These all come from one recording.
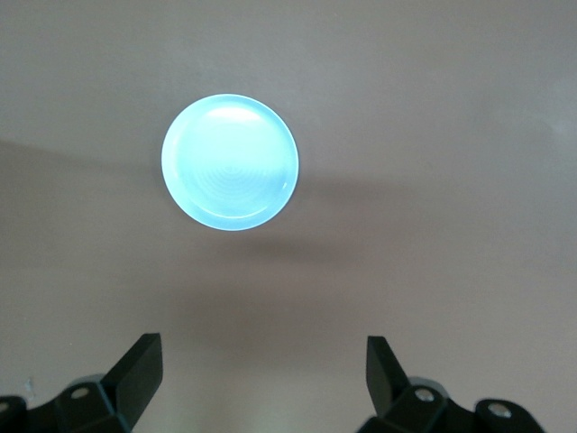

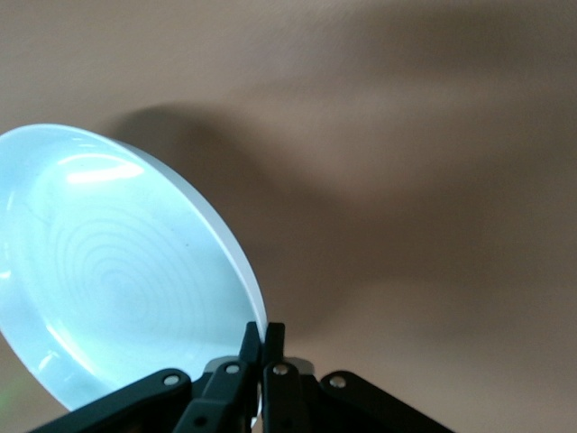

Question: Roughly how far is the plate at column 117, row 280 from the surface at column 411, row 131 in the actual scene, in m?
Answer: 0.166 m.

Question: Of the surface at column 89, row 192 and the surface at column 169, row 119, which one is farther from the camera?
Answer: The surface at column 169, row 119.

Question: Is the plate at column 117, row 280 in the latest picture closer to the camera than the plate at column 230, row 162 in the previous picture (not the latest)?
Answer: Yes.

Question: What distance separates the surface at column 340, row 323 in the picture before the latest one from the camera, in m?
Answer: 0.565 m.

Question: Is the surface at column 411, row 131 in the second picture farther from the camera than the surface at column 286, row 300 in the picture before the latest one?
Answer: No.

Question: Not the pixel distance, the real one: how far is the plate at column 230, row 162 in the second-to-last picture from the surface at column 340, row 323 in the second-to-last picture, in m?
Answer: 0.308 m.

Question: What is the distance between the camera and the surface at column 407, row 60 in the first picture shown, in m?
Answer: 0.469 m.

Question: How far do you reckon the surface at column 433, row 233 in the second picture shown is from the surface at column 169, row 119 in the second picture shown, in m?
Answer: 0.156 m.

